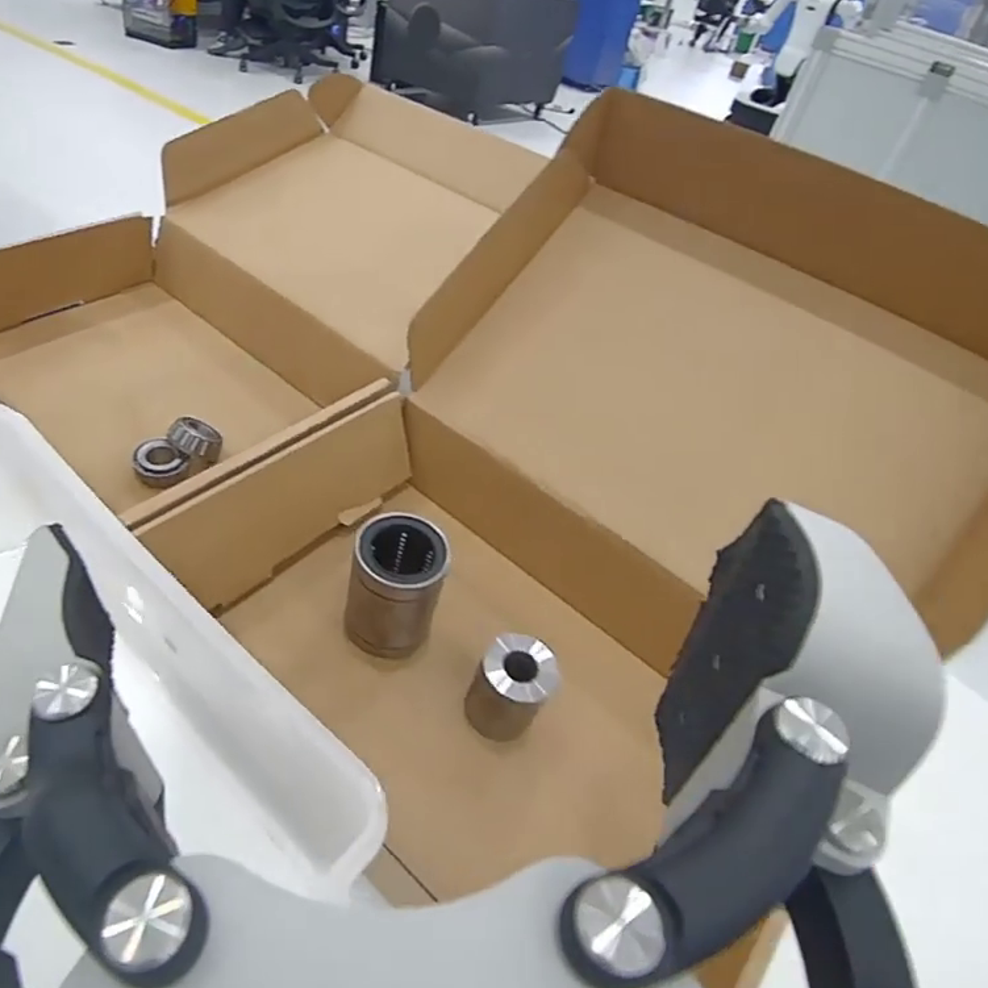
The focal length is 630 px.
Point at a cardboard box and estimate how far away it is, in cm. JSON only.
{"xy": [330, 212], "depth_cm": 56.4}
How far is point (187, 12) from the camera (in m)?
3.390
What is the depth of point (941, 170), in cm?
208.1
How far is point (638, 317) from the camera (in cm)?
39.2
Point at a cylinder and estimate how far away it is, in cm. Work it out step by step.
Pixel: (388, 626)
Edge pixels: (377, 656), (412, 514)
Apparent size = √((412 - 377)² + (656 - 514)²) = 146 px
Actual size ≈ 8.2 cm
Depth = focal length × actual size / apparent size = 630 × 8.2 / 146 = 35.4 cm
